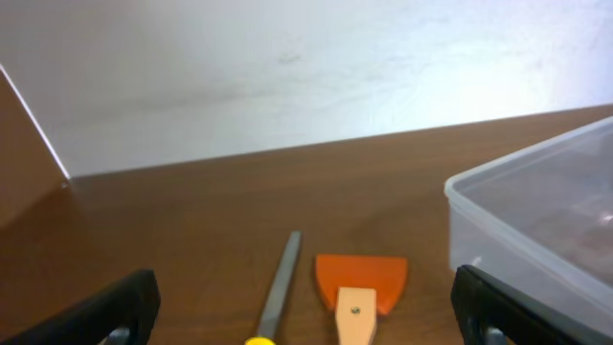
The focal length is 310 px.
depth of the surface at [287, 131] = 62.9 centimetres
farthest of the surface at [233, 270] and the surface at [48, 172] = the surface at [48, 172]
distance from camera to the surface at [195, 298] = 33.0 centimetres
the surface at [115, 42] z distance from camera = 54.8 centimetres
lens-to-surface at [345, 163] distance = 55.2 centimetres
the surface at [305, 61] distance from lens = 56.5 centimetres
